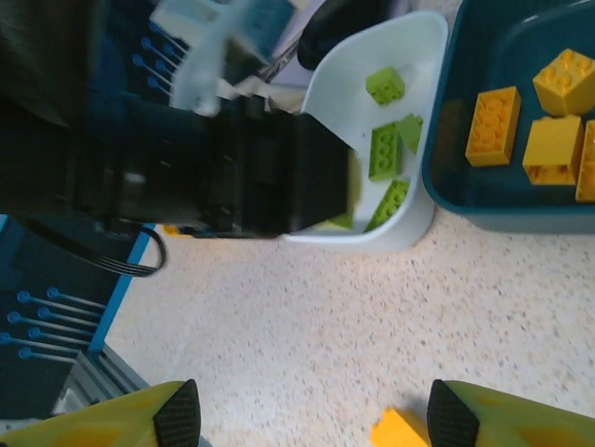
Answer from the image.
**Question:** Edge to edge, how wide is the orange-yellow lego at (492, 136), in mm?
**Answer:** ~36 mm

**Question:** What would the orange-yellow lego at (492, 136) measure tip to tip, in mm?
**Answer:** ~68 mm

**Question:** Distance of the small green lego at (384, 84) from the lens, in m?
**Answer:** ~0.438 m

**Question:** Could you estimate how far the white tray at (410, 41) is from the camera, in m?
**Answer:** ~0.417 m

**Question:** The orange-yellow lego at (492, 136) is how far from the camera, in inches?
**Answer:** ~13.4 in

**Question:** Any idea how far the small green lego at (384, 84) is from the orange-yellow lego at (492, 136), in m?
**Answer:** ~0.148 m

